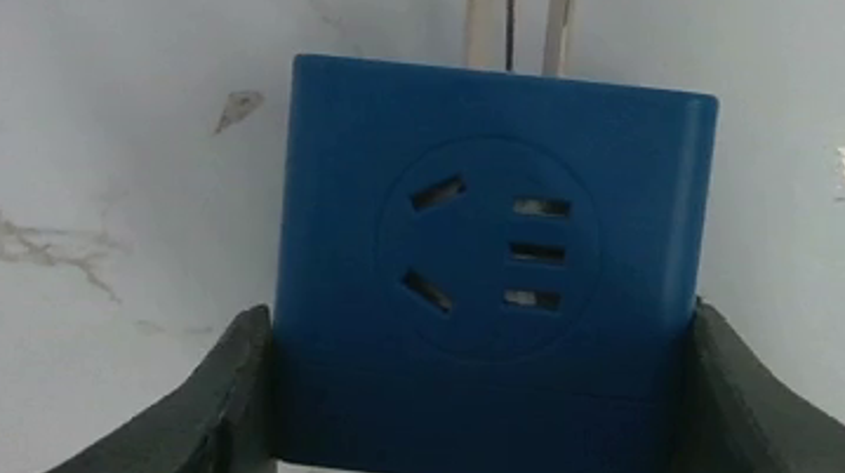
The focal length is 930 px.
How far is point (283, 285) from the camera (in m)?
0.126
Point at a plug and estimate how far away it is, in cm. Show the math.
Pixel: (493, 229)
Edges: (286, 192), (699, 243)
Size in pixels = √((699 - 286)² + (243 - 192)²) = 416 px
Physical size ≈ 5.6 cm
Depth = focal length · physical size / size in pixels = 930 · 5.6 / 416 = 12.5 cm
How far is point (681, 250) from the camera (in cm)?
12.3
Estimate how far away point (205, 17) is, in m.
0.183
